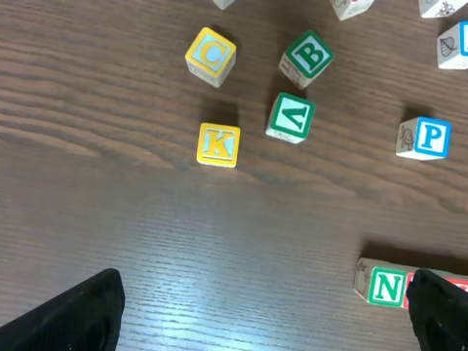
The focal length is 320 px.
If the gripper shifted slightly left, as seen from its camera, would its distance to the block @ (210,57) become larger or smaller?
Smaller.
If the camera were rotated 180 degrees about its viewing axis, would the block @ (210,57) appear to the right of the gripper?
Yes.
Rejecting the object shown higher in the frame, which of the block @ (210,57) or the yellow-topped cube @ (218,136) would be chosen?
The yellow-topped cube.
